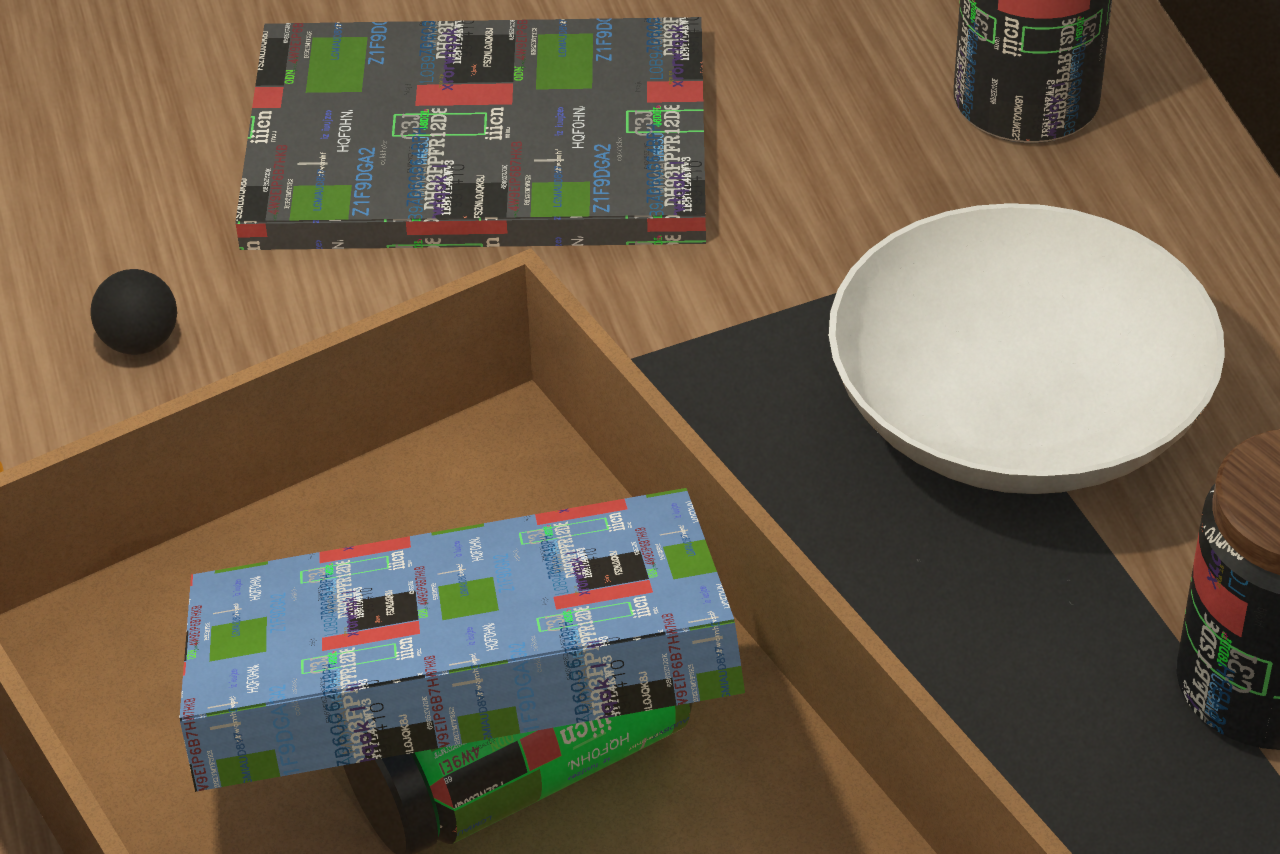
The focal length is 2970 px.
<question>Tell me how far into the scene point (538,250) sits, measured from the camera. Measure in m.</question>
<answer>1.43 m</answer>
<question>Tell me how far into the scene point (383,476) sits, measured from the camera. Measure in m.</question>
<answer>1.33 m</answer>
<question>Tell me how far into the scene the ball @ (133,311) sits, measured from the camera. Measure in m.</question>
<answer>1.36 m</answer>
<question>Tell me how far into the scene the book @ (476,135) sits, measured from the camera. Measure in m.</question>
<answer>1.47 m</answer>
